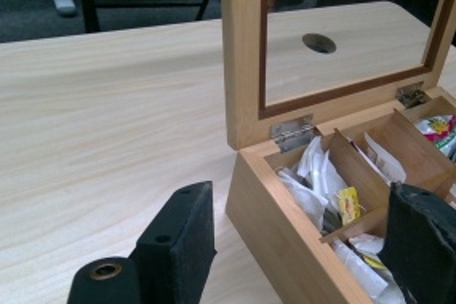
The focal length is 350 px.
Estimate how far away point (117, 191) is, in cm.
27.4
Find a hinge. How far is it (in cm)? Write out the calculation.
Pixel: (293, 132)
Edge pixels: (289, 122), (298, 146)
Size in pixels = sqrt((298 - 289)**2 + (146 - 122)**2) = 26 px
Physical size ~ 1.8 cm
Distance = focal length * physical size / size in pixels = 350 * 1.8 / 26 = 24.2 cm
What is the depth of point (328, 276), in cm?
18.8
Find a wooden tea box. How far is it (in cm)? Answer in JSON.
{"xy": [330, 68], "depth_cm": 25.6}
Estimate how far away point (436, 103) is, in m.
0.329
